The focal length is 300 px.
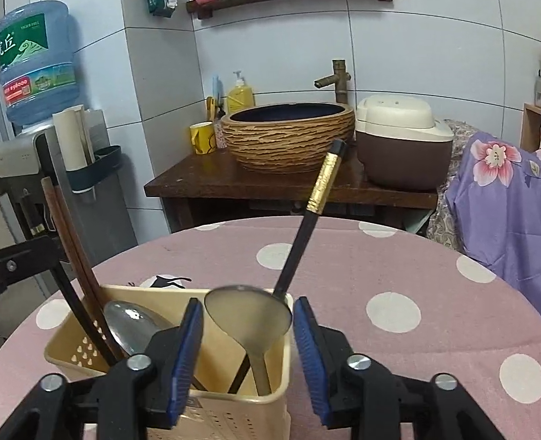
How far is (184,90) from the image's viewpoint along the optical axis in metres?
1.002

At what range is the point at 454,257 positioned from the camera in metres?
0.411

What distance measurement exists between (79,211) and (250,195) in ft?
1.727

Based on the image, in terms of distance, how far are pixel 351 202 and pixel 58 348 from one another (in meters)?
0.645

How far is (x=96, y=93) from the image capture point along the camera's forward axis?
2.608 feet

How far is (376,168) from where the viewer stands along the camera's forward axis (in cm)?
63.7

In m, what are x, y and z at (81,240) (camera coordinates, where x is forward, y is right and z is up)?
(0.792, -0.582, -0.059)

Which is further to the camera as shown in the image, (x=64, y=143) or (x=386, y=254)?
(x=64, y=143)

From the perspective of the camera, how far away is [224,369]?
0.200 meters

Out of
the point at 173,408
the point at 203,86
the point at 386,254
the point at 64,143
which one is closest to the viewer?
the point at 173,408

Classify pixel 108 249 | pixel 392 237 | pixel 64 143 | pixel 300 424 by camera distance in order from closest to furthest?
pixel 300 424 → pixel 392 237 → pixel 64 143 → pixel 108 249

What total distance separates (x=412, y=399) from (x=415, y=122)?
593 mm

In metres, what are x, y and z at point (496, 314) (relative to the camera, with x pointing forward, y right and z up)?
(0.297, 0.301, -0.119)

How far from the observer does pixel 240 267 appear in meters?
0.451

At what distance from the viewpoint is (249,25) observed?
37.40 inches

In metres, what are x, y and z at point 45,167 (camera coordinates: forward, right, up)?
(0.639, -0.608, 0.150)

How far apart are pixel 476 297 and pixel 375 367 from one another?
1.205 ft

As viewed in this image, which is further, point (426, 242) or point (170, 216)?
point (170, 216)

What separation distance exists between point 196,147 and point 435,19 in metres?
1.010

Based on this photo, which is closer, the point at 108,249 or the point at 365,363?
the point at 365,363

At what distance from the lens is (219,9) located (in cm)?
93.6

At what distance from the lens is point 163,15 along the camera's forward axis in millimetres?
783

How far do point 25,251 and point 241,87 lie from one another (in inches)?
41.26
